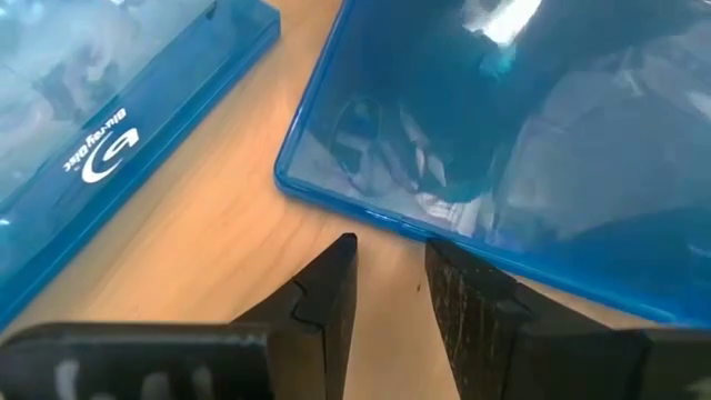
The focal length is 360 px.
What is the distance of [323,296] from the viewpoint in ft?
0.24

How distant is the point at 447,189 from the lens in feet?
0.39

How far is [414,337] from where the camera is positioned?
0.11 metres

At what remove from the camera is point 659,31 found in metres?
0.15

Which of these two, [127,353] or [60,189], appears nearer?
[127,353]

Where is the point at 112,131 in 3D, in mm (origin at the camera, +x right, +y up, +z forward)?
(-73, 21, 108)

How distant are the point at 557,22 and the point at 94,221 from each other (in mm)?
182

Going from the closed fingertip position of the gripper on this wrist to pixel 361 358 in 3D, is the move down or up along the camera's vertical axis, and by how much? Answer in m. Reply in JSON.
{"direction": "down", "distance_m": 0.028}

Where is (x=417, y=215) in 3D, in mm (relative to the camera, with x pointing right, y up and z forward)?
(20, -5, 115)

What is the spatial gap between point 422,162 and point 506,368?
71mm

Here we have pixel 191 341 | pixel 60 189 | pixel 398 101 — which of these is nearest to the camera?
pixel 191 341

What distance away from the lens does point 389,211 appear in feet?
0.38

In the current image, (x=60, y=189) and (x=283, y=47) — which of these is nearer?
(x=60, y=189)

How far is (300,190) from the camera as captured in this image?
114mm

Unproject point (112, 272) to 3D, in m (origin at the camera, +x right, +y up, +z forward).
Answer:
(-0.071, -0.021, 0.105)

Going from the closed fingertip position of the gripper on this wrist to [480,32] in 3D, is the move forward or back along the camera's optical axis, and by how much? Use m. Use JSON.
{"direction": "forward", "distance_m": 0.029}

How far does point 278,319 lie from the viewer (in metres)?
0.06

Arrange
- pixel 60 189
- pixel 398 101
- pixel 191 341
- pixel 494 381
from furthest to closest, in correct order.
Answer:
pixel 398 101 → pixel 60 189 → pixel 494 381 → pixel 191 341

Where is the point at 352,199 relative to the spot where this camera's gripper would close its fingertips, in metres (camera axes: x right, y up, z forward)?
(-0.011, 0.019, 0.005)

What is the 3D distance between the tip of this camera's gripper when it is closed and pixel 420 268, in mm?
12

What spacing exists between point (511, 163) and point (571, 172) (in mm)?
22

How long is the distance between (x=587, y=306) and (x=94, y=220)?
155mm

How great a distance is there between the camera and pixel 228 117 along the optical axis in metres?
0.13

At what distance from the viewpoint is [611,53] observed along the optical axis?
0.15 m

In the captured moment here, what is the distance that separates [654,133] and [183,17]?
17.7 cm

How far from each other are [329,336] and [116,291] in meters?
0.07

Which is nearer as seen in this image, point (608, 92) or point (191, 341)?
point (191, 341)
